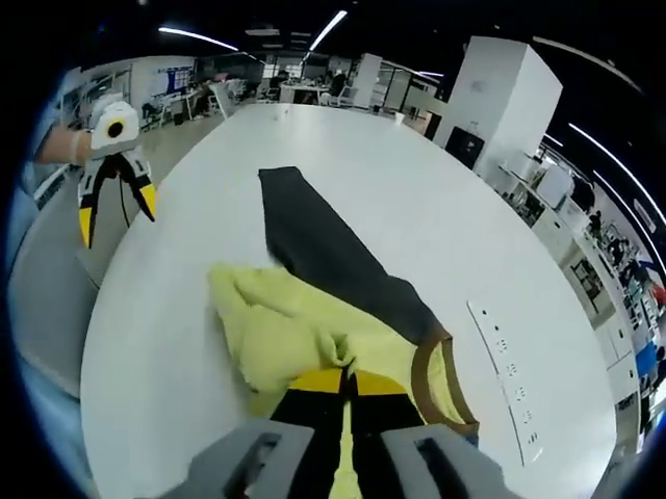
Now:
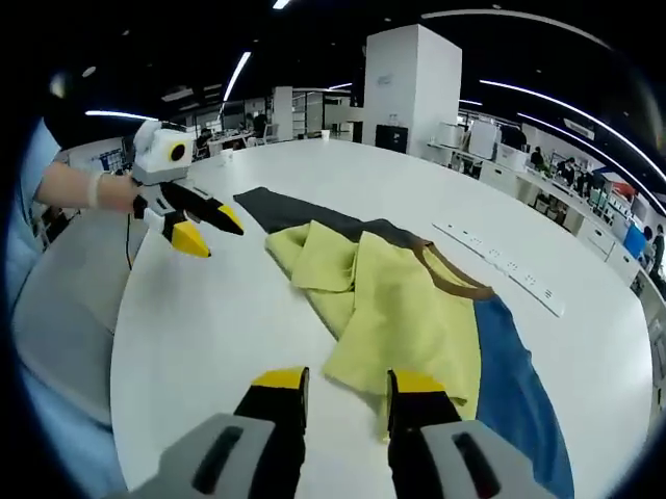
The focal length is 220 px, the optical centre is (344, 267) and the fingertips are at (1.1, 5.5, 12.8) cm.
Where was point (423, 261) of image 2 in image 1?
[421, 368]
